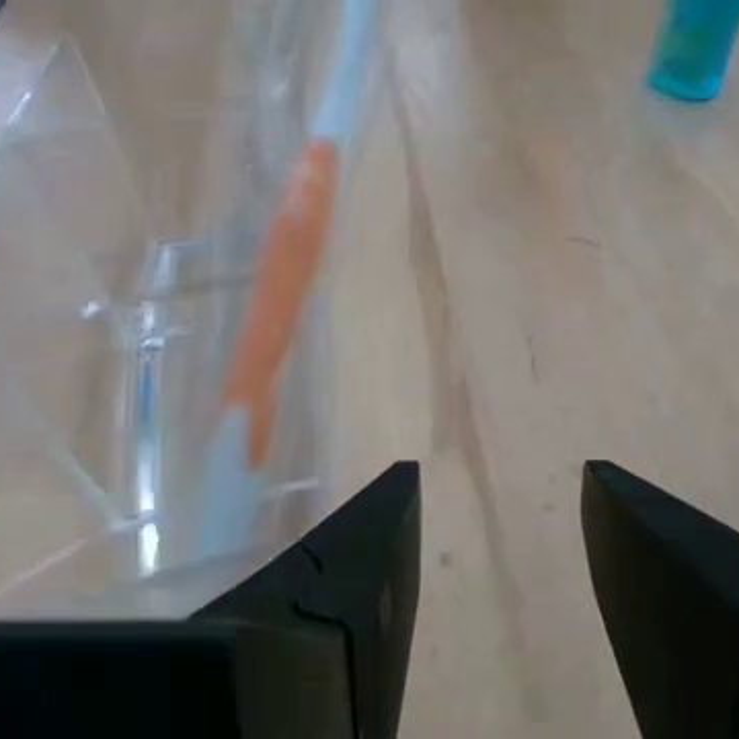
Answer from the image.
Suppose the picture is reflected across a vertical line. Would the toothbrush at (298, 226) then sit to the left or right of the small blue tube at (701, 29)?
right
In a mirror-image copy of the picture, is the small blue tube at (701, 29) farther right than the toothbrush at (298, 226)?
no
